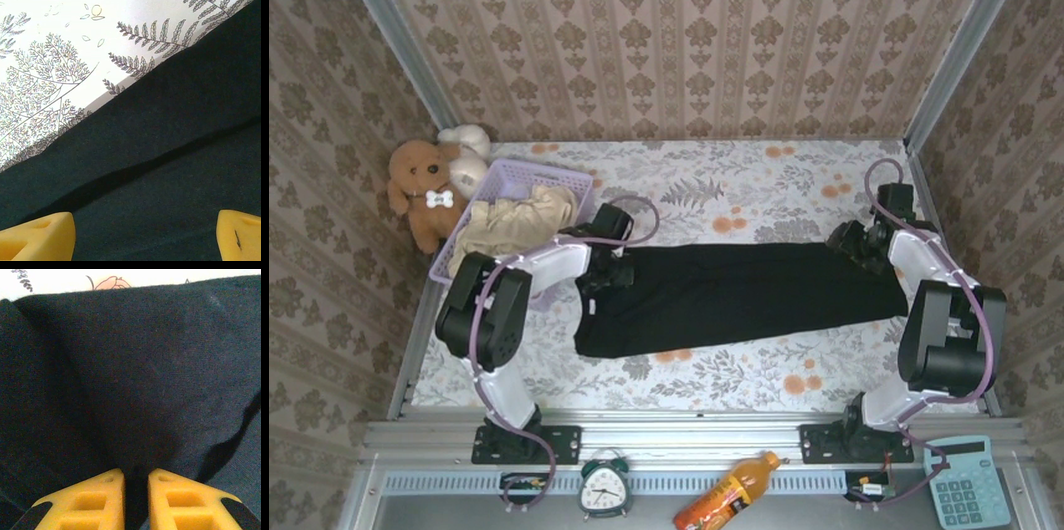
> Along the gripper's forward direction, how far do the fingertips have left to the black cloth @ 222,124 in cm? No need to be exact. Tell me briefly.
6 cm forward.
> How much should the hand move in the plane normal to the approach direction to point right at the black cloth @ 222,124 in cm? No need to be exact. Answer in a sentence.
Translate 4 cm to the right and 2 cm up.
